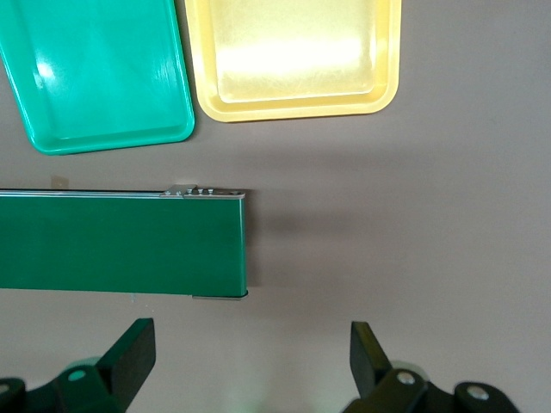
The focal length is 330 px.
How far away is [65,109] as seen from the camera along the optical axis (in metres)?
0.492

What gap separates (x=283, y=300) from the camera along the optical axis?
0.567 meters

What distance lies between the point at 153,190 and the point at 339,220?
0.968ft

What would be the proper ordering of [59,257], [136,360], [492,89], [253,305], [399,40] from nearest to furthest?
[136,360]
[399,40]
[492,89]
[59,257]
[253,305]

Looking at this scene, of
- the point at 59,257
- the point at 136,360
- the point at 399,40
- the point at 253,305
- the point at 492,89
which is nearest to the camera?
the point at 136,360

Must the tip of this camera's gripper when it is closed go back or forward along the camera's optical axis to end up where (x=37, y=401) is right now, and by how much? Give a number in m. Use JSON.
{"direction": "back", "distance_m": 0.064}

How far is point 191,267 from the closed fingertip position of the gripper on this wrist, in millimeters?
337

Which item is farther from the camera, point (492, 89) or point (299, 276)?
point (299, 276)

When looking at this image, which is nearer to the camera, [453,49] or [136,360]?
[136,360]

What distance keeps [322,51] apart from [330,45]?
1.2cm

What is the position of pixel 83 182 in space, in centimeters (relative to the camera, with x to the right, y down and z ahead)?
(-30.9, -4.0, 52.7)

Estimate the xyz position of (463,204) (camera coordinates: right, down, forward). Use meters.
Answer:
(0.279, -0.005, 0.496)

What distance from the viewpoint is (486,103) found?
0.452 metres

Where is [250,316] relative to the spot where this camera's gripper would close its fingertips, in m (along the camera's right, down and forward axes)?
(-0.037, 0.129, 0.417)

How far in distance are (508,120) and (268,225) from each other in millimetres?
373

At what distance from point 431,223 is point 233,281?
31.2 cm

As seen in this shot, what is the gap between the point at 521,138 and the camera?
18.22 inches

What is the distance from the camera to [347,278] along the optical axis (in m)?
0.546

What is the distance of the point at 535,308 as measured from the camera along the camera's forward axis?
539mm

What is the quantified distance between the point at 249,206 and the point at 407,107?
0.270 meters

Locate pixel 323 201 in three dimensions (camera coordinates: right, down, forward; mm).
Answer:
(70, -10, 510)

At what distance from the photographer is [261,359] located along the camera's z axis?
60.8 cm

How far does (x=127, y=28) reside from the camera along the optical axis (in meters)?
0.453

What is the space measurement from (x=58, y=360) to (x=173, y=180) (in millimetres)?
449

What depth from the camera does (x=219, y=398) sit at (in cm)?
64.4

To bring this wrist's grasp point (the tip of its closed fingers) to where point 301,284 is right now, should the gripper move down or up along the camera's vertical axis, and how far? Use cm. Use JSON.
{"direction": "down", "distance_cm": 6.8}
